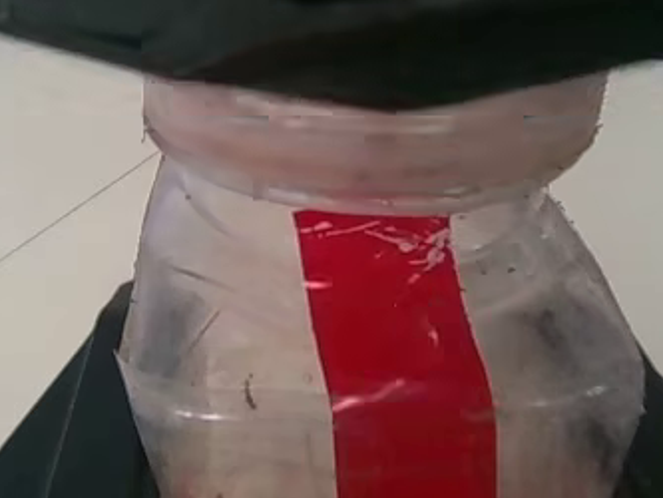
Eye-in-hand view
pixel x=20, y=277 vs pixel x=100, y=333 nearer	Pixel x=100, y=333.
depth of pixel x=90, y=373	3 in.
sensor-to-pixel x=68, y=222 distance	13 in.
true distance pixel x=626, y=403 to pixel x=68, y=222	12 in.
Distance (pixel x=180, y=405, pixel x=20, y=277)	10 in.
